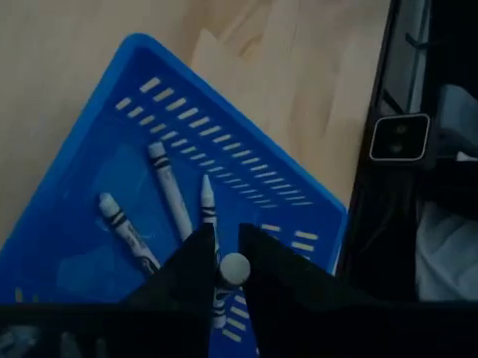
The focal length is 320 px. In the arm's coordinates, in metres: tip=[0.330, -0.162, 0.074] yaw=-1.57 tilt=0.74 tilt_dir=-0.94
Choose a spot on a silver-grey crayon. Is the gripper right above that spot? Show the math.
Silver-grey crayon: at (230, 268)
Spot straight below the gripper: (136, 225)
Error right in the image ≈ -0.015 m (measured parallel to the ground, though from here the point appears right of the landing spot)
Error up in the image ≈ -0.006 m
Image right, in the arm's axes = (cos(yaw), sin(yaw)) = (cos(-1.57), sin(-1.57)) = (0.001, -1.000)
Image up, in the arm's axes = (-sin(yaw), cos(yaw)) = (1.000, 0.001)
Move = error right · image right + error up · image up = -0.015 · (0.001, -1.000) + (-0.006) · (1.000, 0.001) = (-0.006, 0.015) m
Target = tip + move = (0.330, -0.162) + (-0.006, 0.015) = (0.324, -0.147) m
Length of the move = √((-0.006)² + 0.015²) = 0.016 m
Lined up (within 0.02 m)? 0.016 < 0.02, so yes
